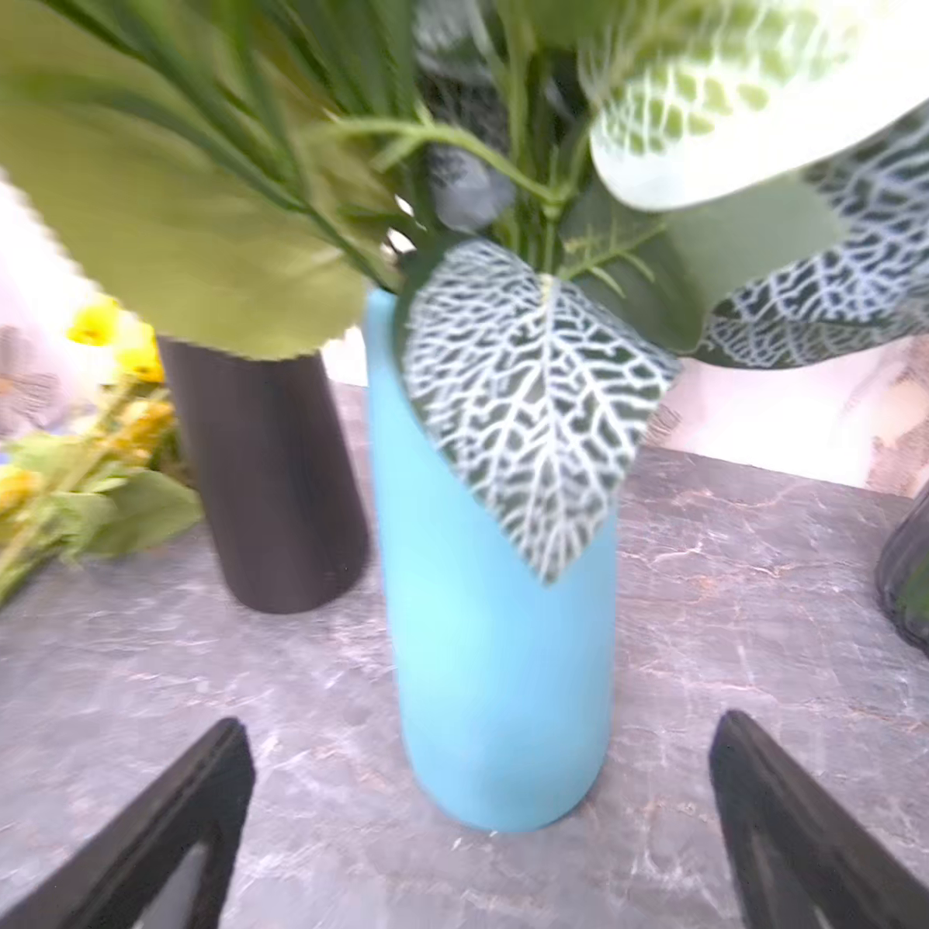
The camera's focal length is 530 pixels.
Suppose the picture is rotated 270 degrees clockwise. Is the black vase at column 255, row 412 then in the top or bottom half? -> Bottom.
Using a camera frame where z increases straight out from the lens, is the z value of the blue vase at column 504, row 645 larger than that of the black vase at column 255, row 412? -> No.
Would nudging the blue vase at column 504, row 645 leftward in the camera's view give it more room from the black vase at column 255, row 412? -> No.
